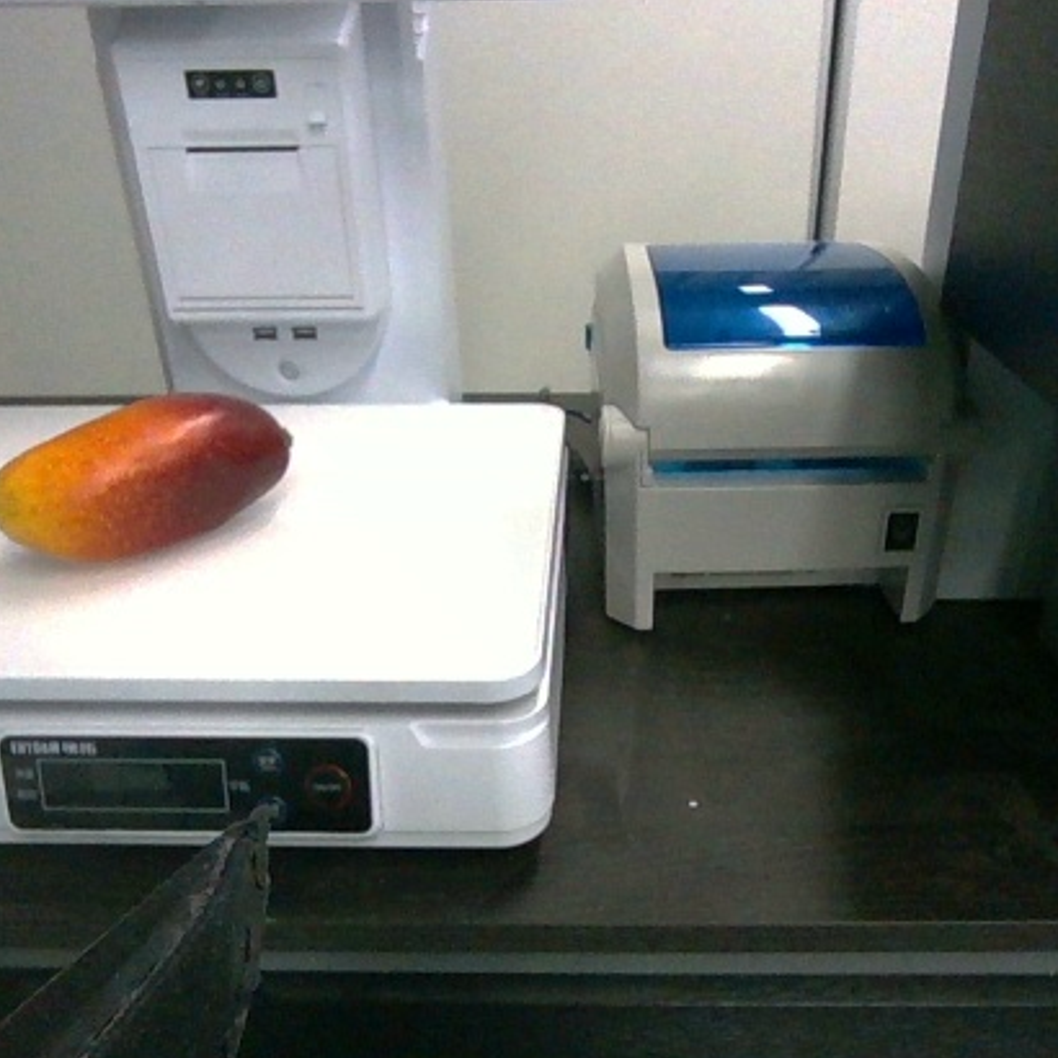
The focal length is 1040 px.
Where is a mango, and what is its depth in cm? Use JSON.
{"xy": [161, 470], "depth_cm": 40.8}
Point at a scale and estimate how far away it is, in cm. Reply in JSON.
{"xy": [372, 698], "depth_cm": 35.4}
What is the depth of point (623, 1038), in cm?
40.1
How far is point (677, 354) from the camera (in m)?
0.485
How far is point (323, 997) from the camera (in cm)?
38.6
